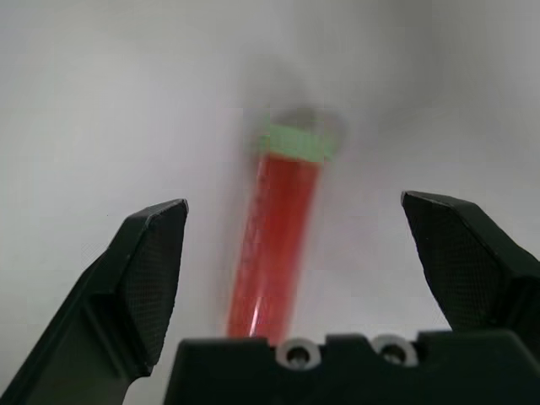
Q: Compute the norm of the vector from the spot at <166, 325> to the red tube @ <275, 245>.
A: 6.7 cm
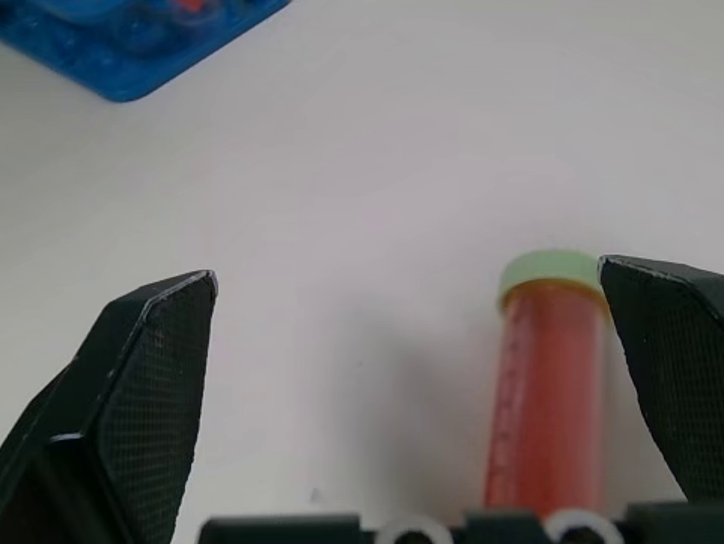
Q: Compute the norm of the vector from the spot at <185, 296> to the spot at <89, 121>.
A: 23.2 cm
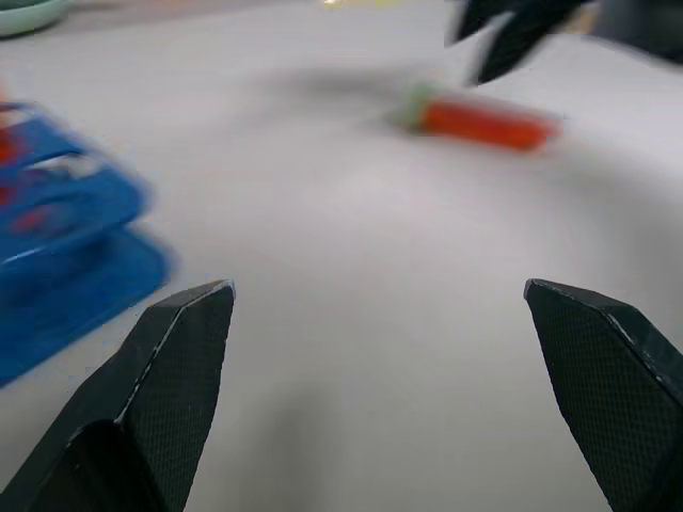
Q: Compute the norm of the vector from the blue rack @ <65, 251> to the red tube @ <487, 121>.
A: 28.2 cm
